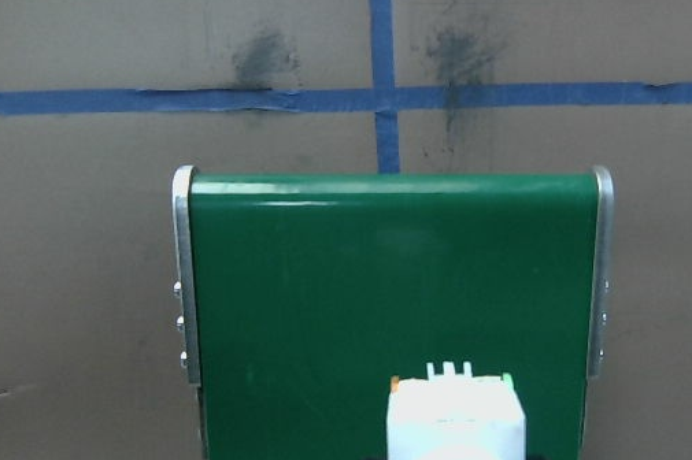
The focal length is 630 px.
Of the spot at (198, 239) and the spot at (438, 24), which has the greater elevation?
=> It's the spot at (198, 239).
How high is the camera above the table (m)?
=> It's 0.30 m up.
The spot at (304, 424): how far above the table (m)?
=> Its height is 0.07 m.
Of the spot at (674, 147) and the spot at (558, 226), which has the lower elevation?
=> It's the spot at (674, 147).
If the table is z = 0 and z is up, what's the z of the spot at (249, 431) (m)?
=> Its height is 0.07 m.
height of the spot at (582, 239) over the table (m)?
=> Its height is 0.07 m.
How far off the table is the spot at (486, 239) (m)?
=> Its height is 0.07 m.
